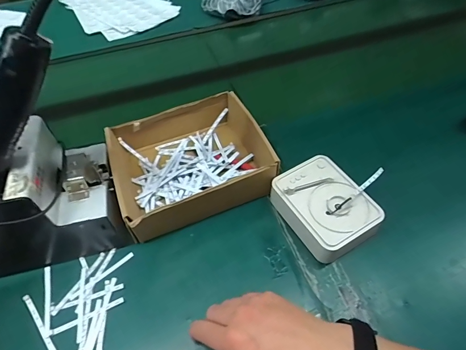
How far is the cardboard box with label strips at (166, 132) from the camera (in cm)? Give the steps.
Edge pixels: (116, 195), (266, 137)
Actual size ≈ 24.3 cm
Apparent size = sqrt((266 - 116)^2 + (195 - 137)^2) = 161 px
Focal length ≈ 320 px
Distance = focal length * actual size / apparent size = 320 * 24.3 / 161 = 48.3 cm
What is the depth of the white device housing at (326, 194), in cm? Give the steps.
Edge pixels: (293, 167), (357, 245)
Actual size ≈ 13.7 cm
Apparent size = sqrt((357 - 293)^2 + (245 - 167)^2) = 101 px
Distance = focal length * actual size / apparent size = 320 * 13.7 / 101 = 43.4 cm
